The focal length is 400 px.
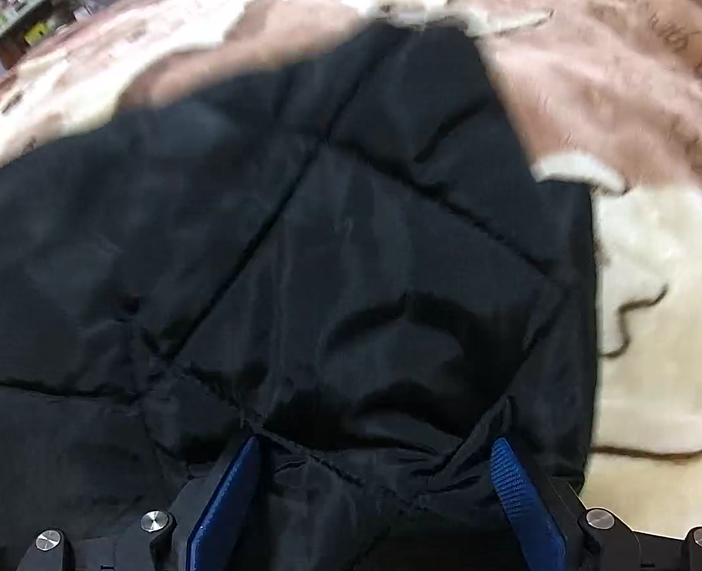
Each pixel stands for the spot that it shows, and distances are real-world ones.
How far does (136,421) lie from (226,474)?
2.72 inches

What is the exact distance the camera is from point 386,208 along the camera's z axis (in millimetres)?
144

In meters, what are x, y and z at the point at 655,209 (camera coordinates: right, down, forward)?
(0.179, -0.053, 0.186)

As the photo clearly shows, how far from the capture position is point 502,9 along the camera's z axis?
35.2 centimetres

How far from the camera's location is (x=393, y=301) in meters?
0.13

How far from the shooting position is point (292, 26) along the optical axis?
14.99 inches

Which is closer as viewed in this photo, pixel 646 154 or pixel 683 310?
pixel 683 310

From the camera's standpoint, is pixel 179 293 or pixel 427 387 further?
pixel 179 293

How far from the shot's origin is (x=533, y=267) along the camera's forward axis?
0.13 metres

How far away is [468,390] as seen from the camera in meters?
0.12

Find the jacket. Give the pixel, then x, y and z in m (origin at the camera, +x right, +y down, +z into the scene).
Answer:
(246, 267), at (-0.038, -0.007, 0.145)

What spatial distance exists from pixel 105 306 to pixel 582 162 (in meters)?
0.26

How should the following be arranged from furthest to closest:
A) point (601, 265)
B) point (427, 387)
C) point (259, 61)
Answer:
point (259, 61)
point (601, 265)
point (427, 387)

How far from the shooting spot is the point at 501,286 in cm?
13.0

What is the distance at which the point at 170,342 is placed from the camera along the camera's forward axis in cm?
14.3

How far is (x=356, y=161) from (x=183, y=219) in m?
0.07

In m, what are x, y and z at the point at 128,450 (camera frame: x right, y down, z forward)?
(-0.090, 0.062, 0.132)

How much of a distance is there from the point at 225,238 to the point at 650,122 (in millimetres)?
292
